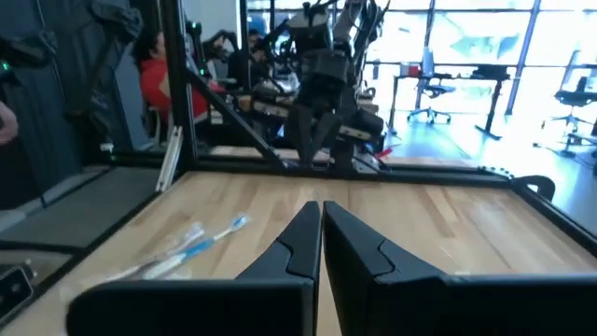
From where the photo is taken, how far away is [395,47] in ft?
13.948

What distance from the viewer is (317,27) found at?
0.400 m

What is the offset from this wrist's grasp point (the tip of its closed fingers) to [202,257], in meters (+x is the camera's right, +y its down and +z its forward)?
(-0.143, 0.111, 0.320)

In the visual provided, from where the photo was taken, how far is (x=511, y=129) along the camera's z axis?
3.858 meters

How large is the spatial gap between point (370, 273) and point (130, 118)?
3.311 meters

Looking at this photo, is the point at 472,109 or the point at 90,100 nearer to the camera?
the point at 90,100

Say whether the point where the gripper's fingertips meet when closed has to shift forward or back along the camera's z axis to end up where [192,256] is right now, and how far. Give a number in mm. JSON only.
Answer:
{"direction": "forward", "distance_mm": 320}

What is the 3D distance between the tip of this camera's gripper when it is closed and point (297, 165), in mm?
584

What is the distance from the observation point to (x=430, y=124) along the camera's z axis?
4.262 m

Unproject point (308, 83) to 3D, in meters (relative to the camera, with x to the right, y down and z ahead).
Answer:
(0.015, -0.108, 0.403)

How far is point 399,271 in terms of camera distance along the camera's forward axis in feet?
0.199

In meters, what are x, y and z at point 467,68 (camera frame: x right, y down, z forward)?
(2.258, -1.276, 3.997)

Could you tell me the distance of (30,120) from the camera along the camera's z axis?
7.235 ft

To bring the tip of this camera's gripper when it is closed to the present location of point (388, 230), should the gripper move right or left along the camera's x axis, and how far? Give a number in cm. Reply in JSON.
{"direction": "right", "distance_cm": 14.0}

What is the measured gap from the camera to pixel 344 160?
681 millimetres

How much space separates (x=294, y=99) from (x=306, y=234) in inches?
14.75

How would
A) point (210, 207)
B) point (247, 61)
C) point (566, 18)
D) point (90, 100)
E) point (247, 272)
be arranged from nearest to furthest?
point (247, 272) → point (210, 207) → point (90, 100) → point (247, 61) → point (566, 18)

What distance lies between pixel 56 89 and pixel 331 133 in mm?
2902

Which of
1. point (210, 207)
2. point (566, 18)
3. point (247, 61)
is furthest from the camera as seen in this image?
point (566, 18)

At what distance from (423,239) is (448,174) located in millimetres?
266

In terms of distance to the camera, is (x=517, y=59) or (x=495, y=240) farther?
(x=517, y=59)

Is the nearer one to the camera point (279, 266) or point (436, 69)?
point (279, 266)

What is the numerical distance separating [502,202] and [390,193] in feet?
0.697

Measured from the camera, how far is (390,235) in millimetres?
485

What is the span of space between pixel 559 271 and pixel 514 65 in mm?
4528

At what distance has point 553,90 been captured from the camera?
3787 mm

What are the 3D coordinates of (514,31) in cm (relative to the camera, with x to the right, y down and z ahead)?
(277.8, -170.8, 385.2)
